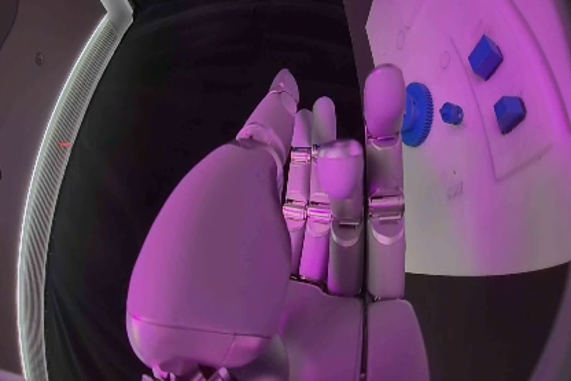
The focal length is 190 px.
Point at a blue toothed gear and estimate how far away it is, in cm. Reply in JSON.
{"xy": [419, 110], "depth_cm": 15.6}
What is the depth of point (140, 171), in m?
0.797
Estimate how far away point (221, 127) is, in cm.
77.0
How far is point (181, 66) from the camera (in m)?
0.944
